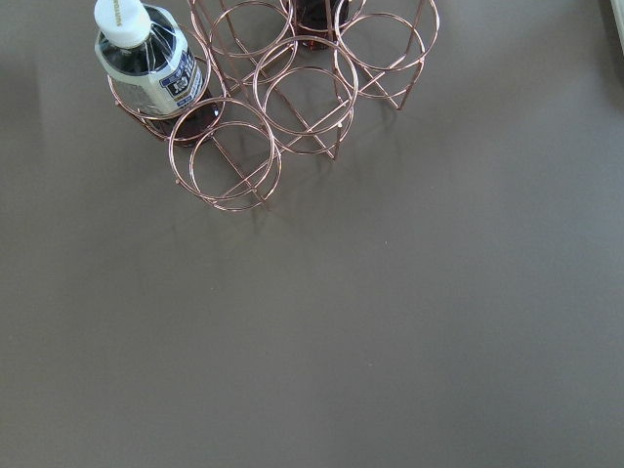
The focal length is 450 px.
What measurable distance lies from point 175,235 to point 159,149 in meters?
0.096

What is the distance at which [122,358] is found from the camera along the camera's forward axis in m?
0.473

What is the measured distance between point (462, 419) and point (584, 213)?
248 mm

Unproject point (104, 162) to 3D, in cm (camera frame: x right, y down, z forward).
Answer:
(-22.6, -7.8, 49.5)

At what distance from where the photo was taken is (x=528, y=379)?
0.459 metres

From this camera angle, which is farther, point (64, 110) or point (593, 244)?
point (64, 110)

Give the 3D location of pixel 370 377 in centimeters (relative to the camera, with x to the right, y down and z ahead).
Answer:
(6.0, 14.7, 46.3)

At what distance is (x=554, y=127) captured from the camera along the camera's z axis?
48.4 cm

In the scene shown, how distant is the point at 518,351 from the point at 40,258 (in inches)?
20.07

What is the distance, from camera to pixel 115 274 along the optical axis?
48.2cm

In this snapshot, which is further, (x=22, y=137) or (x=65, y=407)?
(x=22, y=137)

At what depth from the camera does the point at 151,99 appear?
345 mm

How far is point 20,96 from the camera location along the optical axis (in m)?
0.505

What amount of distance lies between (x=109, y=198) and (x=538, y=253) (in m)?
0.457

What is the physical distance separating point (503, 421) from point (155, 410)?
353 millimetres

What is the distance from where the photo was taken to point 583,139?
1.581 ft

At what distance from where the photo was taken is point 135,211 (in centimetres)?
48.8

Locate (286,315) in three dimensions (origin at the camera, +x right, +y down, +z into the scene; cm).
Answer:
(-2.6, 8.4, 47.2)

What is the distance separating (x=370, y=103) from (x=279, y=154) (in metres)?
0.114

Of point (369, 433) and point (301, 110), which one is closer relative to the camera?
point (369, 433)

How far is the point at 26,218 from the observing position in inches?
19.32
